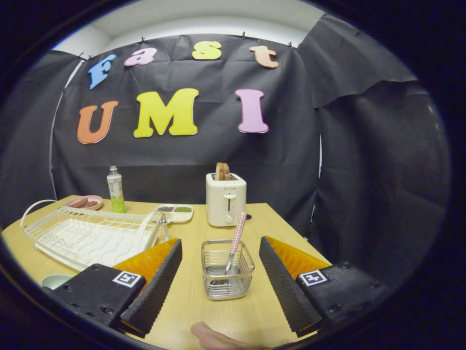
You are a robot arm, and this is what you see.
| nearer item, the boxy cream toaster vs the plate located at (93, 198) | boxy cream toaster |
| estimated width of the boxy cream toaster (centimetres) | 12.5 |
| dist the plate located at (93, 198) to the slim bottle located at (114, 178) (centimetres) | 33.8 |
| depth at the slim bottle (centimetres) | 49.8 |
